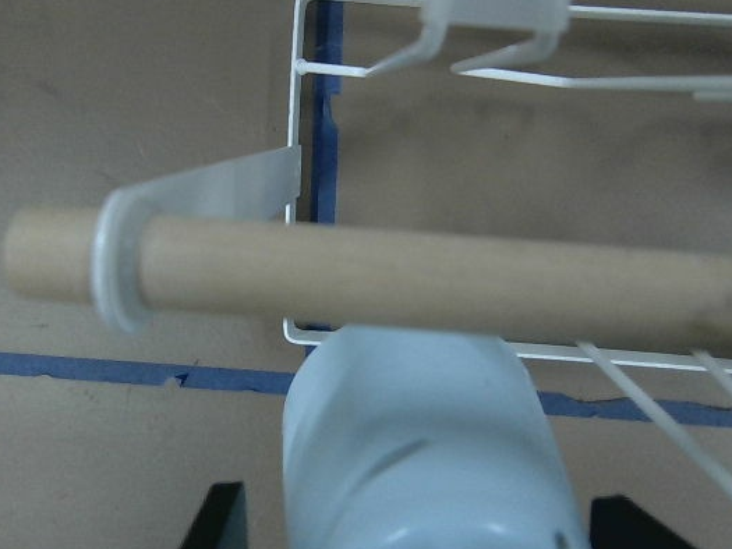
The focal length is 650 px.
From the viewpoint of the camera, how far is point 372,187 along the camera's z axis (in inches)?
9.93

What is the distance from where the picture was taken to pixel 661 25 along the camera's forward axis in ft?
0.774

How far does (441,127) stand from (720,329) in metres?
0.178

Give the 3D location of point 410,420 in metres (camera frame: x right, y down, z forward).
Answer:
(0.009, 0.029, 0.131)

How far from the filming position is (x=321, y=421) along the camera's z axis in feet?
0.487

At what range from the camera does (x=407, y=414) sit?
13.3cm

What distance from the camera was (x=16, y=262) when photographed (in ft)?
0.275

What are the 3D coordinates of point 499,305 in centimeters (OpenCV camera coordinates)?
(1.7, 0.4, 8.2)

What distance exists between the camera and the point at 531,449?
13.2 centimetres

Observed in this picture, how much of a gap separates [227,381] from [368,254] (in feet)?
0.677

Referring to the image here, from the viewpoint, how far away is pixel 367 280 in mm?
81

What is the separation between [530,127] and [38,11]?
0.193m

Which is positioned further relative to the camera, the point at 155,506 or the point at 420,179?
the point at 155,506

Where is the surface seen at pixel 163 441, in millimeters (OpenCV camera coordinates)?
(-87, 72, 282)

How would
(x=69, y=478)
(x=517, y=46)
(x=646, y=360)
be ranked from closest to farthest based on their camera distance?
(x=517, y=46)
(x=646, y=360)
(x=69, y=478)

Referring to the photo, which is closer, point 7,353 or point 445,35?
point 445,35

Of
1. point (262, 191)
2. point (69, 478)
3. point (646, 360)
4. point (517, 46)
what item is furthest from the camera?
point (69, 478)

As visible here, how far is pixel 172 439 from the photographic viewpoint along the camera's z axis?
281 millimetres

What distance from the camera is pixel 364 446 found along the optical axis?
0.128m

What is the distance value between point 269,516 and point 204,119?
0.564 ft

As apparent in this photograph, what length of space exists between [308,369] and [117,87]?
0.147 m

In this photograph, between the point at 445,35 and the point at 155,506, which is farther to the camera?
the point at 155,506

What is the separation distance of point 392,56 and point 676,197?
12.2 centimetres
